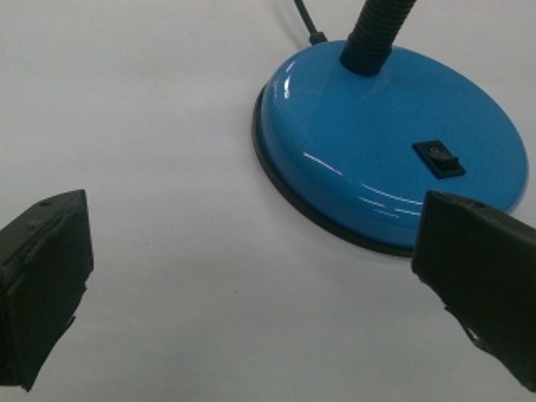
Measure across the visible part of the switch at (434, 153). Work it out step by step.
True span ~ 2.0 cm
Edges: (425, 141), (452, 175)
Apparent span = sqrt((452 - 425)**2 + (175 - 141)**2) = 43 px
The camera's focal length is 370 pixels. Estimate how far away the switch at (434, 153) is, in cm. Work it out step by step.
Depth = focal length * true span / apparent span = 370 * 2.0 / 43 = 17.2 cm
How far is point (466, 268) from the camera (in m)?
0.080
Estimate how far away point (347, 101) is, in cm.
18.7
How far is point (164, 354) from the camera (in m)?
0.133
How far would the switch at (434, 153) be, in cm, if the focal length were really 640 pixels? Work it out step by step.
Depth = focal length * true span / apparent span = 640 * 2.0 / 43 = 29.8 cm
